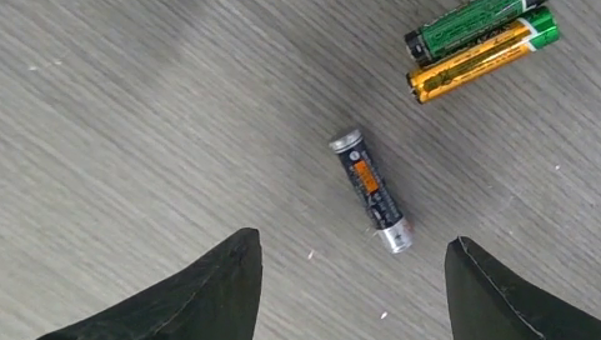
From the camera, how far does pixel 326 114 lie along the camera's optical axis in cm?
16.8

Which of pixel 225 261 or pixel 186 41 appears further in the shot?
pixel 186 41

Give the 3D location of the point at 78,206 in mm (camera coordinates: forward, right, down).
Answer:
(198, -77, 13)

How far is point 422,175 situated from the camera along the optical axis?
6.65 inches

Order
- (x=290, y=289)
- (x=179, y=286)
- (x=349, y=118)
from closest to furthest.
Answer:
(x=179, y=286) < (x=349, y=118) < (x=290, y=289)

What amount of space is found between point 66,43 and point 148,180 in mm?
49

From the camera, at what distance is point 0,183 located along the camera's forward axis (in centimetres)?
20.1

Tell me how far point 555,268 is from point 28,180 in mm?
183

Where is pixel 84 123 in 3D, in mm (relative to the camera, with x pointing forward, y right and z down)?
(186, -70, -15)

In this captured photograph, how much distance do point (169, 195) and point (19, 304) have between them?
8.3 cm

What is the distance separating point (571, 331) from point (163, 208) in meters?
0.146

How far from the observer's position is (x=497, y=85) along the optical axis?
15.4 centimetres

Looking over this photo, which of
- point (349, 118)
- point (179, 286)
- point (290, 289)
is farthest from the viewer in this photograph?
point (290, 289)

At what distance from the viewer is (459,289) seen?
12.1 cm

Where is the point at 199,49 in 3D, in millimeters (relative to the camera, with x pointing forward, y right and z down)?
(169, -30, -36)

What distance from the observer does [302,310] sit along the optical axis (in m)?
0.196

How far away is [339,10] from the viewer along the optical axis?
0.156 meters

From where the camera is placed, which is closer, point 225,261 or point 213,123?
point 225,261

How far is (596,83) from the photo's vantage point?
148 millimetres

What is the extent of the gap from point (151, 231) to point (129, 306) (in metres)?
0.105

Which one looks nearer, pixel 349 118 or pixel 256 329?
pixel 349 118

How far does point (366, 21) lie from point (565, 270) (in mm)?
104

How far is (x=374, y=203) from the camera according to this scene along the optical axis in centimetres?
16.6
